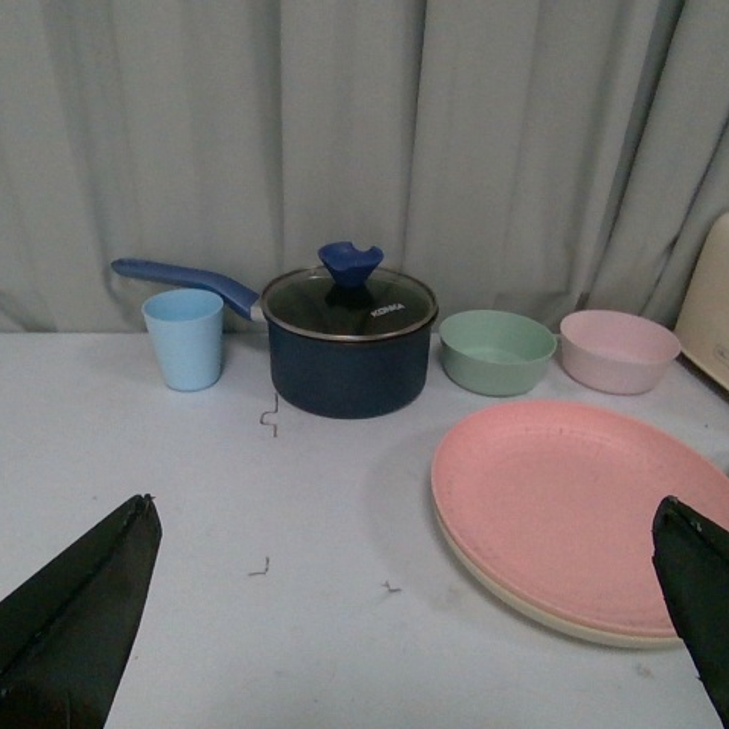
Q: depth of the pink plate near x=549, y=486
A: 0.481m
Q: What side-to-side motion aligns the claw with the pink plate near x=549, y=486?
A: right by 0.159m
